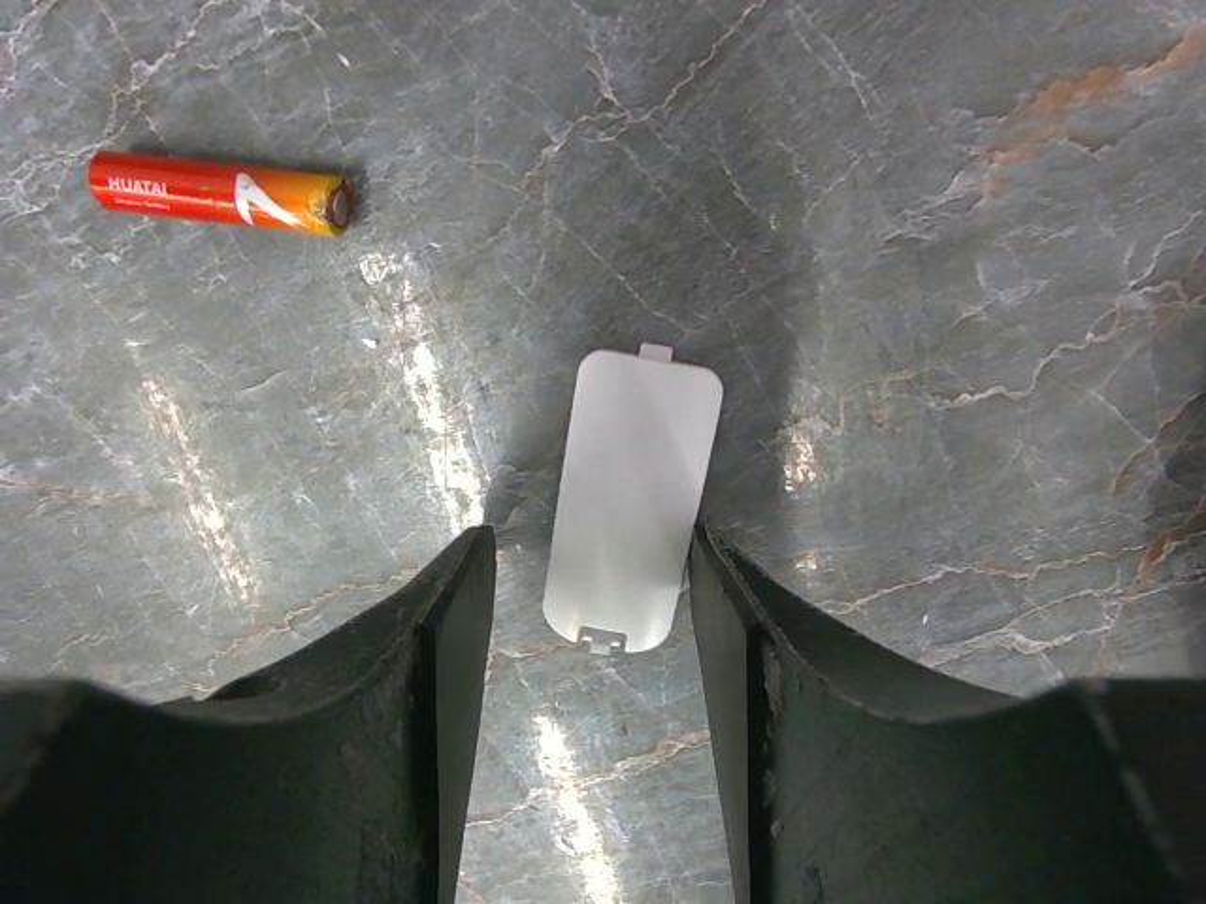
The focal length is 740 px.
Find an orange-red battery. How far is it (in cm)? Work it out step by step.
Position in the image: (132, 183)
Opposite edges: (90, 177), (350, 207)
Apparent size = √((350 − 90)² + (207 − 177)²) = 262 px
Real size ≈ 4.4 cm
Depth = focal length × real size / apparent size = 740 × 4.4 / 262 = 12.4 cm
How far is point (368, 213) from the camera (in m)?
0.133
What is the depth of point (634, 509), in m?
0.145
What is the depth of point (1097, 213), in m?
0.123
